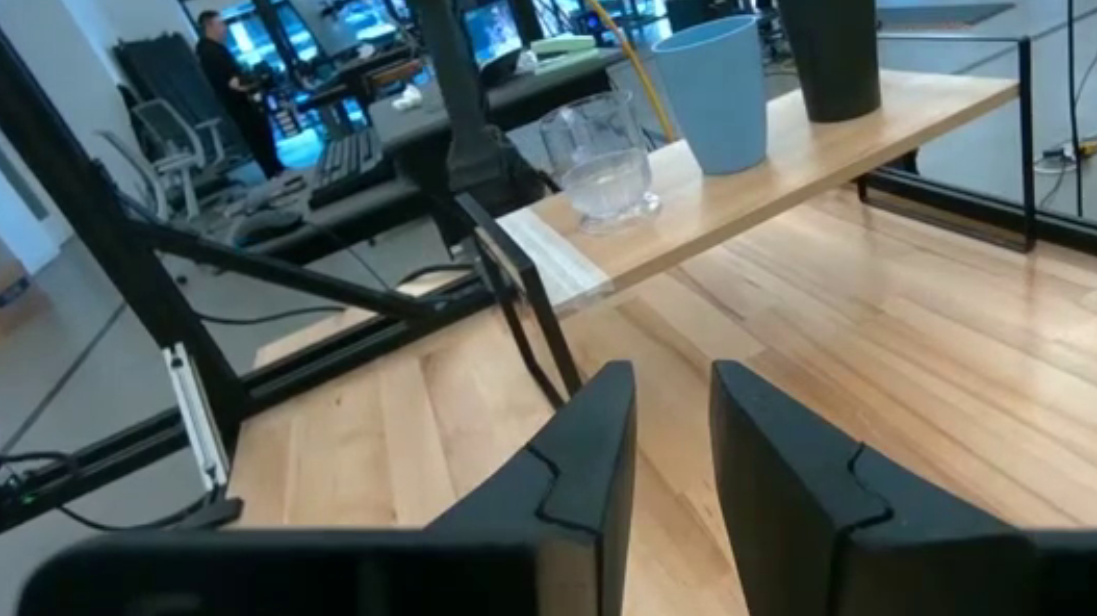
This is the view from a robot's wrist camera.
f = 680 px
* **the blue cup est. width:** 6.8cm
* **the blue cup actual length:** 11.7cm
